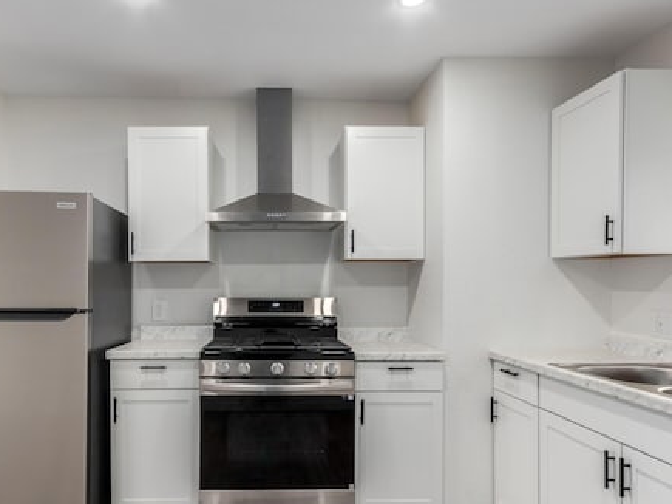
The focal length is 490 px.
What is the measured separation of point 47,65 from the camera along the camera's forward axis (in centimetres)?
261

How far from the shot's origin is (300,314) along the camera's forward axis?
122 inches

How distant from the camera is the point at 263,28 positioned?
236 cm

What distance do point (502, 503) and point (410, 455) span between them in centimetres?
51

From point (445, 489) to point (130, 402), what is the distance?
5.71ft

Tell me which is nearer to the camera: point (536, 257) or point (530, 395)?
point (530, 395)

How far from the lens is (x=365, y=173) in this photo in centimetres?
290

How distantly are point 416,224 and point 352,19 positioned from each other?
1.17 metres

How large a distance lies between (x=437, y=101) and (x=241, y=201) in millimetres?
1243

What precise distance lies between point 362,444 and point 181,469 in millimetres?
969

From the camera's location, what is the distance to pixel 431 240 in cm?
288

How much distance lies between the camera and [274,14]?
7.37 ft

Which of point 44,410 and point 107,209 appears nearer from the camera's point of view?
point 44,410

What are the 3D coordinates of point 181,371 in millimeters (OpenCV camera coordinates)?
(-827, 640, 2482)

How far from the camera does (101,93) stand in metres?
3.04

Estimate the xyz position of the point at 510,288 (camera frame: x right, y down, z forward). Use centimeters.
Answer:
(92, 20, 273)

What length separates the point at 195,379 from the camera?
8.19 ft

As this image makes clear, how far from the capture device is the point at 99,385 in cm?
236

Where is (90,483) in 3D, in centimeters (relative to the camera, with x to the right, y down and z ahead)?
(-122, 115, 223)

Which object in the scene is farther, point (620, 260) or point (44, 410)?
point (620, 260)

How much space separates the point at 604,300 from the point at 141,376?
252 cm
